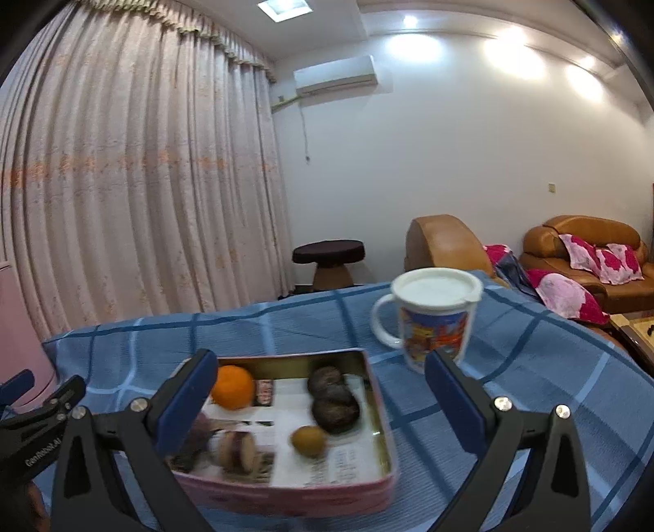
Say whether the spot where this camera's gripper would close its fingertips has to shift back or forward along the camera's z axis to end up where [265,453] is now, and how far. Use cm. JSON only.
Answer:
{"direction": "forward", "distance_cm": 4.2}

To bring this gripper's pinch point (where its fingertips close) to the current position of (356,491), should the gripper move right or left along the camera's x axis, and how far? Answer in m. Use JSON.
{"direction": "right", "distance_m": 0.019}

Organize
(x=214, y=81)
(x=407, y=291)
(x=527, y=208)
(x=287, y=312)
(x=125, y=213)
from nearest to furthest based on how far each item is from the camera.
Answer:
(x=407, y=291), (x=287, y=312), (x=125, y=213), (x=214, y=81), (x=527, y=208)

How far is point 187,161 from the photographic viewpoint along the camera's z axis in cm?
126.3

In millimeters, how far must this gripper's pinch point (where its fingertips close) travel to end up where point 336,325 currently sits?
192

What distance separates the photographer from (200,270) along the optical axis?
1.426 m

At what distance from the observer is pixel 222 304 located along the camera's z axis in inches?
65.64

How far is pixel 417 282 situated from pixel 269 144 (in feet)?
7.826

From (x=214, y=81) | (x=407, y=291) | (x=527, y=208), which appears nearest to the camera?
(x=407, y=291)

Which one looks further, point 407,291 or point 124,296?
point 124,296

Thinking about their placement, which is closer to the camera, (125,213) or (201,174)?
(125,213)

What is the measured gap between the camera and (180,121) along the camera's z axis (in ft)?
3.765

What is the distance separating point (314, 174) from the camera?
2.393 m

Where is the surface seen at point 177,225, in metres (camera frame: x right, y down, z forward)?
(-0.803, -0.310, 1.235)

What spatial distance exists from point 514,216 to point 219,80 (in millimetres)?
2916

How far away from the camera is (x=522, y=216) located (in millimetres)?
1811

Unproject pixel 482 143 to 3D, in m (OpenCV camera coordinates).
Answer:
(1.549, -1.293, 1.734)

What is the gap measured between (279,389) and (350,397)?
9.0cm

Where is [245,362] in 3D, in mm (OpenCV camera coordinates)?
(-77, 87, 246)

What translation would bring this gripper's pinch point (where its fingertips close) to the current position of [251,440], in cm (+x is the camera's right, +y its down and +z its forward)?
(-5.3, 8.8, 3.1)

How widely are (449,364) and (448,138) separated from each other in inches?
98.55

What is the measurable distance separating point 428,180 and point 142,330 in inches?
94.55

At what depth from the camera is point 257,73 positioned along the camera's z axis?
6.067 ft

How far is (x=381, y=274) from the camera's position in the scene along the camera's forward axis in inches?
99.33

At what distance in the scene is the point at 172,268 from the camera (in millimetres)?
1242

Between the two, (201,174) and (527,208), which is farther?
(527,208)

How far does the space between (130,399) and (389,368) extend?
319mm
